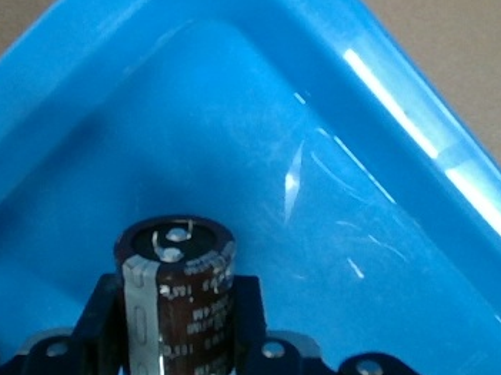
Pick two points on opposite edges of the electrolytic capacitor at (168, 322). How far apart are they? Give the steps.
Physical span ≈ 2.6 cm
Edges: (124, 323), (232, 322)
Apparent span = √((232 − 124)² + (323 − 322)²) = 108 px
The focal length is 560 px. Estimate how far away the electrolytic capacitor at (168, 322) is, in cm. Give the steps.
Depth = focal length × physical span / apparent span = 560 × 2.6 / 108 = 13.5 cm
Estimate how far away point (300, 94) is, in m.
0.15
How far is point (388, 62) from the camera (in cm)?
12.4
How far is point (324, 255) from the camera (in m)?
0.17
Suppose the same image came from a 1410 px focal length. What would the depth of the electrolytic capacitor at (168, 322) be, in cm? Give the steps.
Depth = focal length × physical span / apparent span = 1410 × 2.6 / 108 = 33.9 cm
